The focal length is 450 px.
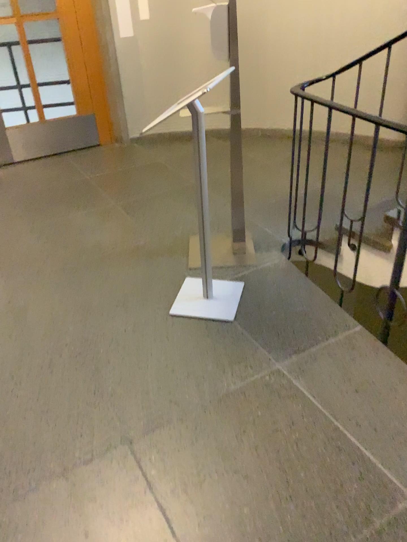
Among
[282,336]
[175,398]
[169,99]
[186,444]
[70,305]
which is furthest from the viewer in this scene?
[169,99]

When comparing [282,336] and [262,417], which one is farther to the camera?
[282,336]

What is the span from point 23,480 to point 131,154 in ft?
11.3

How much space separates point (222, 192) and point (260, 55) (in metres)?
1.74

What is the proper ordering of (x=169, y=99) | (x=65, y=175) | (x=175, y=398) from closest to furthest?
(x=175, y=398) → (x=65, y=175) → (x=169, y=99)

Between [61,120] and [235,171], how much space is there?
2.65m

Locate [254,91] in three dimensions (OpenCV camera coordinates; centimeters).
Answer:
(51, -173, 447)

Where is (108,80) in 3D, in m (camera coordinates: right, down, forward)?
(-0.90, -1.77, 4.31)

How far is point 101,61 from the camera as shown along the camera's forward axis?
13.8 ft

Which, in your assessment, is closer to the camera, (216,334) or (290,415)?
(290,415)

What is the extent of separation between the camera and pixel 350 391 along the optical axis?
1.77m

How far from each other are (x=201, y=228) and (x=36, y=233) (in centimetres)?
157

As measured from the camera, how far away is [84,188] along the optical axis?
3.77 m

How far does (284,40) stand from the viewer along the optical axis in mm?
4094

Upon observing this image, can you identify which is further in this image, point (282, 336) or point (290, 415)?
point (282, 336)

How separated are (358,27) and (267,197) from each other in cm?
173

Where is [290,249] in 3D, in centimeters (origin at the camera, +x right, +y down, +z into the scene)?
(48, -8, 247)

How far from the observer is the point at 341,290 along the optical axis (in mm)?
2242

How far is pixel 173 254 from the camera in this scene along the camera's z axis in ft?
9.05

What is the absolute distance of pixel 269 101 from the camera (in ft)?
14.6

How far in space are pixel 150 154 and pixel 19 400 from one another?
3047mm

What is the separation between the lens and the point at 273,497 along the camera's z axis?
1429mm

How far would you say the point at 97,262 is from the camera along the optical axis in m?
2.72
